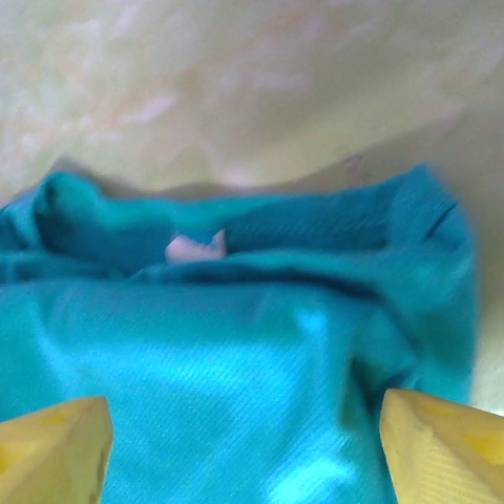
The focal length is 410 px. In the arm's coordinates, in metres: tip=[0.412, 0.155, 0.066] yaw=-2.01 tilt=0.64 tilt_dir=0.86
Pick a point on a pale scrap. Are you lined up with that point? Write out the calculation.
Pale scrap: pixel (196, 247)
Spot straight below the gripper: (286, 374)
Offset right in the picture ~ -0.050 m
Offset up in the picture ~ 0.023 m
Picture right, in the arm's axes = (cos(yaw), sin(yaw)) = (cos(-2.01), sin(-2.01)) = (-0.425, -0.905)
Picture up, in the arm's axes = (-sin(yaw), cos(yaw)) = (0.905, -0.425)
Move = offset right * picture right + offset up * picture up = -0.050 * (-0.425, -0.905) + 0.023 * (0.905, -0.425) = (0.042, 0.035) m
New position = tip + move = (0.412, 0.155) + (0.042, 0.035) = (0.454, 0.190) m
Length of the move = sqrt(0.042**2 + 0.035**2) = 0.055 m
Lined up (within 0.02 m)? 0.055 >= 0.02, so no
